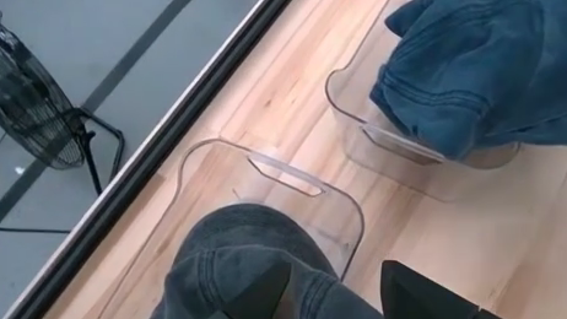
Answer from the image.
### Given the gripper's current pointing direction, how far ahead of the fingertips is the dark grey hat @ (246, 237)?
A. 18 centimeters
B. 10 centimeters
A

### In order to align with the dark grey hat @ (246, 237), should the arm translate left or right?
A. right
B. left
B

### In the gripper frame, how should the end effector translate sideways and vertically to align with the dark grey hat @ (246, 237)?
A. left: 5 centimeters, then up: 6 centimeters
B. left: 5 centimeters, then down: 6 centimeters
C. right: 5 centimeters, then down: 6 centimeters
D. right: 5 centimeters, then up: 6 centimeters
B

